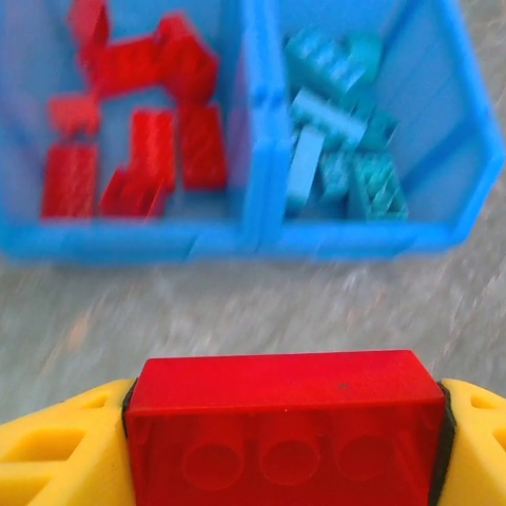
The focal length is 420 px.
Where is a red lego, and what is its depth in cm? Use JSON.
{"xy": [338, 429], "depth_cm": 7.3}
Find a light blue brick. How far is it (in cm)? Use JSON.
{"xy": [310, 142], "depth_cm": 32.3}
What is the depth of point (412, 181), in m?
0.340
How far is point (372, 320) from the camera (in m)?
0.324
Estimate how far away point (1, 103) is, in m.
0.218
